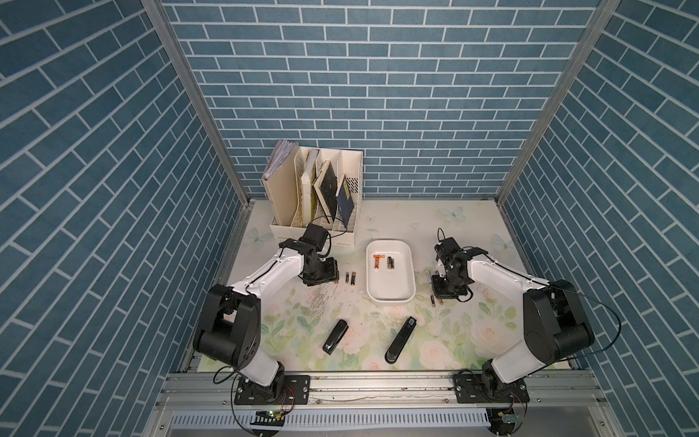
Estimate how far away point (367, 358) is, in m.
0.812
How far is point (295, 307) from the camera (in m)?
0.907
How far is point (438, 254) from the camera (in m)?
0.793
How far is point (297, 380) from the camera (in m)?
0.763
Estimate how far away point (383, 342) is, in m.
0.839
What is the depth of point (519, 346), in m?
0.552
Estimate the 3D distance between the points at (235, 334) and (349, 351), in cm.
46.4
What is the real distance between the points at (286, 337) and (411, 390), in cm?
40.7
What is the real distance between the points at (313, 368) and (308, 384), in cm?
4.4
